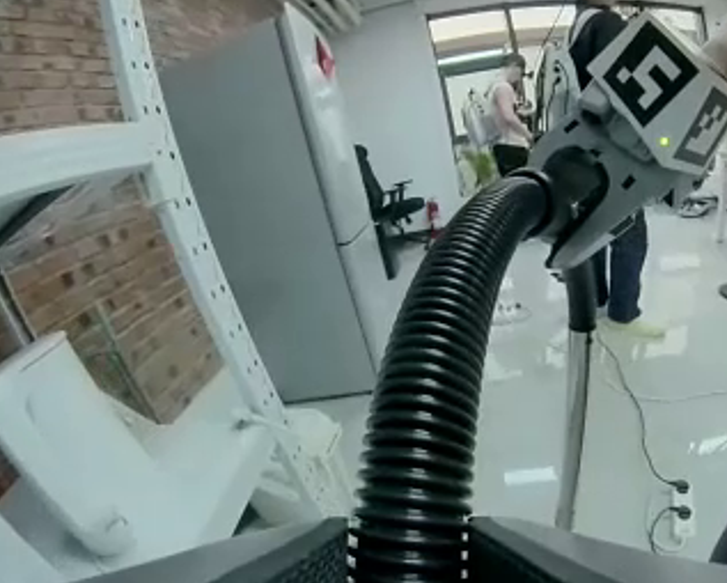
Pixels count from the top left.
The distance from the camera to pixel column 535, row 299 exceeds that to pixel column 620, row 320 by 1.5 feet.
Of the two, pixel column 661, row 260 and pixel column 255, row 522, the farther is pixel column 661, row 260.
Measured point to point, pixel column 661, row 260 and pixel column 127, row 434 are 9.5 feet apart.
